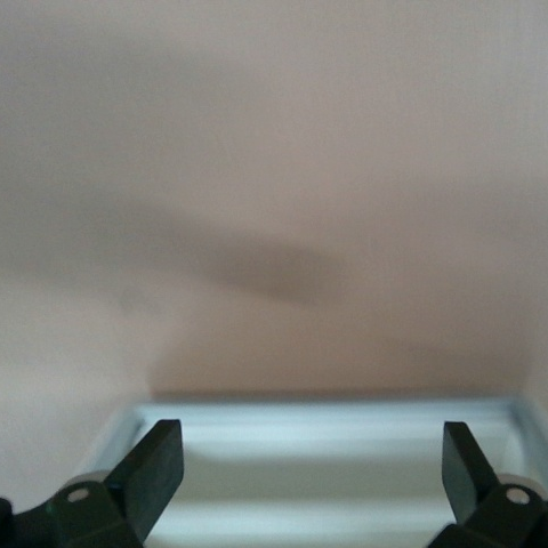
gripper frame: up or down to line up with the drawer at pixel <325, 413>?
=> down
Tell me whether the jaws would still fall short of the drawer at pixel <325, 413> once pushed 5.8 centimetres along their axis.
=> yes
